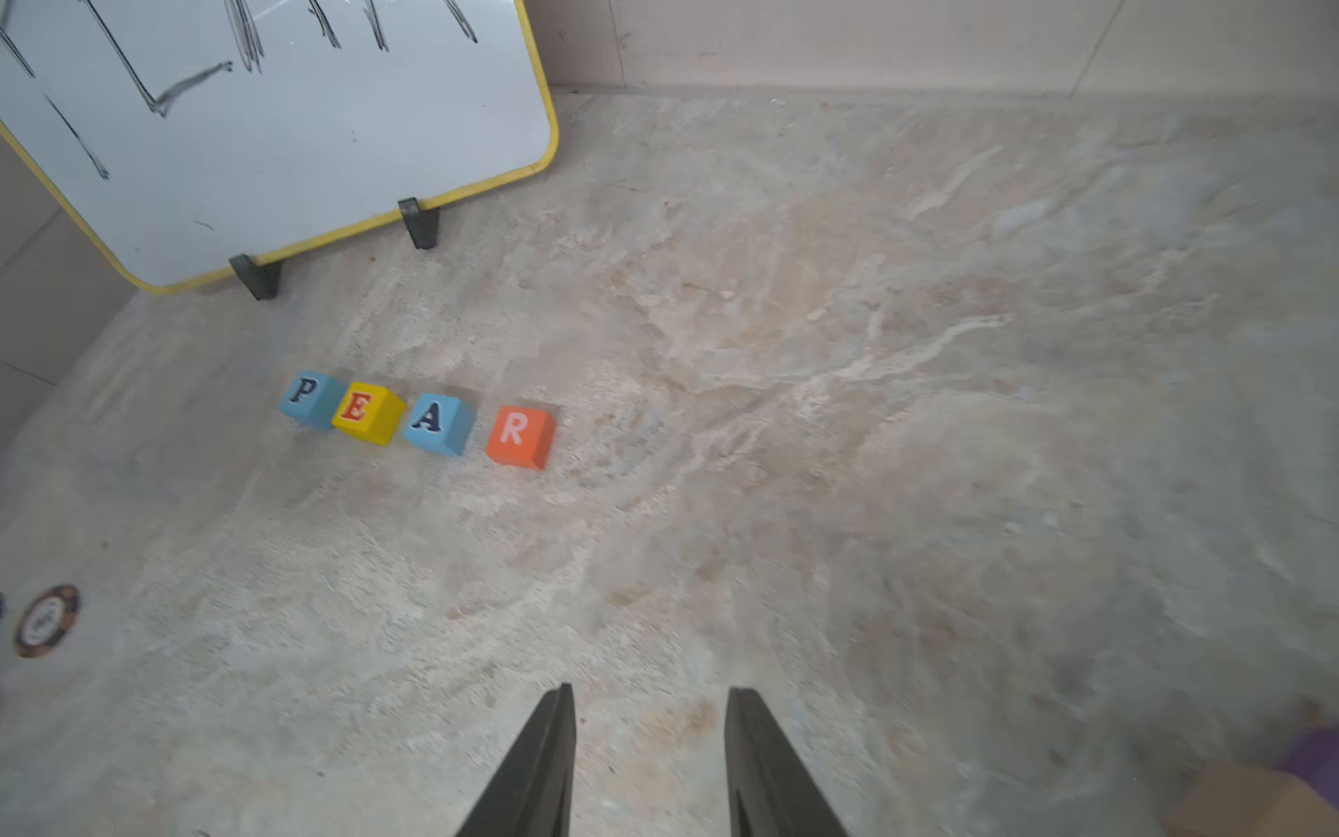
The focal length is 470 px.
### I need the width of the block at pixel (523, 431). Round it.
Best guess: 3 cm.

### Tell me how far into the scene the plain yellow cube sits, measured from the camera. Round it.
It's 29 cm away.

